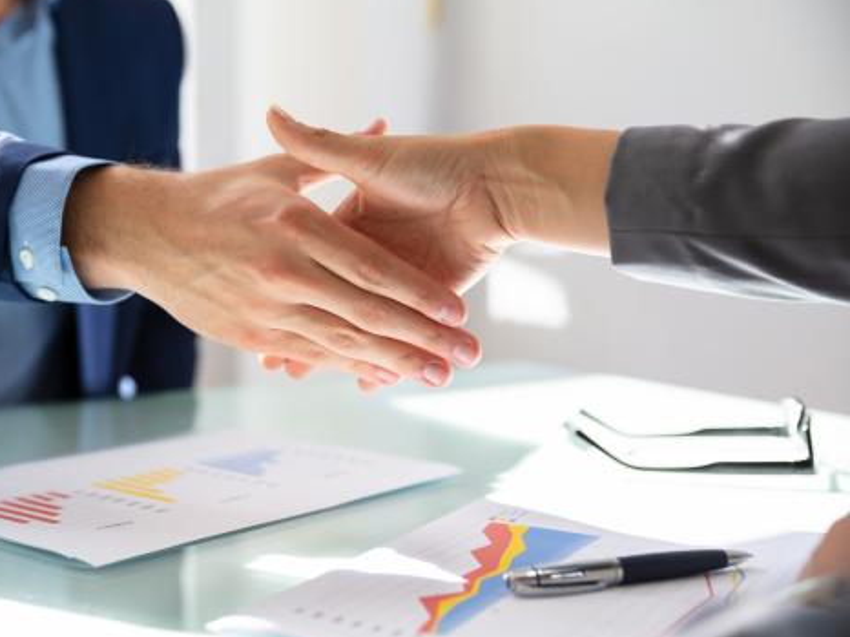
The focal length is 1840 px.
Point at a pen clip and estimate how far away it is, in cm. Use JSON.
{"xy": [564, 579], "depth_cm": 79.3}
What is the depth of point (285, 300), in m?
1.00
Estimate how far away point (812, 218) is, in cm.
88.1
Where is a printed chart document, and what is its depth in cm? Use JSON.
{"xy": [150, 493], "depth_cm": 96.7}
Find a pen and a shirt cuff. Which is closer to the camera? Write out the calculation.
Pen: pixel (617, 572), depth ≈ 79.6 cm
Shirt cuff: pixel (46, 234), depth ≈ 99.7 cm
Compare the depths: 79.6 < 99.7
Closer to the camera: pen
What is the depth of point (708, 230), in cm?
91.1
